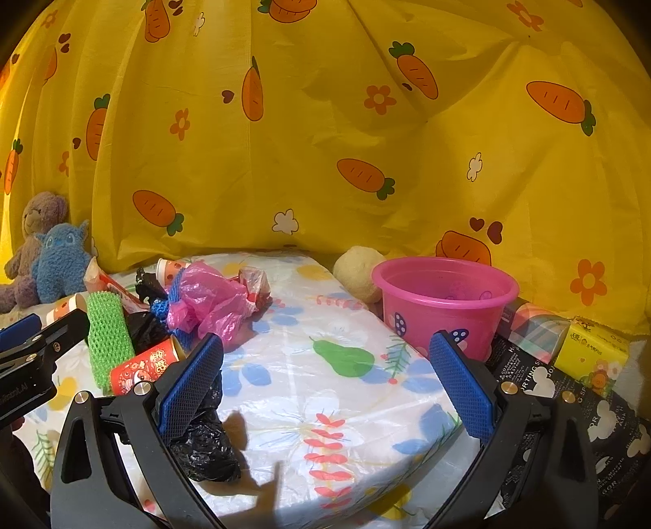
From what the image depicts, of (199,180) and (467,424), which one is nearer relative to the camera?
(467,424)

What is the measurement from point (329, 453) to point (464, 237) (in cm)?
53.4

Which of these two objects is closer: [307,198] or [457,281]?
[457,281]

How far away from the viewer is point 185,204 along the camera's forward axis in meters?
0.552

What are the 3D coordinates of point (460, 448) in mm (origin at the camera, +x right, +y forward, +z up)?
(150, 190, -200)

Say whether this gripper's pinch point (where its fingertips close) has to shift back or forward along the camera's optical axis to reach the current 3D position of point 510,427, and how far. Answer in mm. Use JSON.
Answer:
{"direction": "back", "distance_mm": 85}

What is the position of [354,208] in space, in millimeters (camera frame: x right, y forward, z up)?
(85, 679, 161)

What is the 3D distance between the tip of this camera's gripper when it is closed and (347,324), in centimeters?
24.9

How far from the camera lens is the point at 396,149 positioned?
61.4 cm

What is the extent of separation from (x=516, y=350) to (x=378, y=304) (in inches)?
13.59

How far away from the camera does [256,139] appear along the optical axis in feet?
1.540

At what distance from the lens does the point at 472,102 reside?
16.52 inches

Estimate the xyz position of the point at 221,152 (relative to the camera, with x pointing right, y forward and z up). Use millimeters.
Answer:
(-222, 476, 249)

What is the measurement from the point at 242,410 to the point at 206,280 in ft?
0.550

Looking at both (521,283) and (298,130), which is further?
(298,130)

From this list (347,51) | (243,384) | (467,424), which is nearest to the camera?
(467,424)

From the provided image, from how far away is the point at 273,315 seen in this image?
39.1 centimetres

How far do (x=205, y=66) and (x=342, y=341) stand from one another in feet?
2.084

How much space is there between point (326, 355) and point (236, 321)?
0.404ft

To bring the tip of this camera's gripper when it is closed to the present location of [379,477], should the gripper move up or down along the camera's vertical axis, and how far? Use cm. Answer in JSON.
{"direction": "down", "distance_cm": 13.7}

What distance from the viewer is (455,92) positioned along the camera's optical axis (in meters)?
0.436

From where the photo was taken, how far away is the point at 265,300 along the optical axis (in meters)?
0.429

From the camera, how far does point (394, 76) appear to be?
19.34 inches

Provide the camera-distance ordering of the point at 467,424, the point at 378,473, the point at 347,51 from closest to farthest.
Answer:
the point at 467,424 < the point at 378,473 < the point at 347,51

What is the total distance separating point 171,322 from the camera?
249 mm

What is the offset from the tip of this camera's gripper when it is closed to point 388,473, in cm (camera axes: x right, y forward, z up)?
(5.3, 2.3, -13.6)

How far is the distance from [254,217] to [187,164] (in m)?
0.220
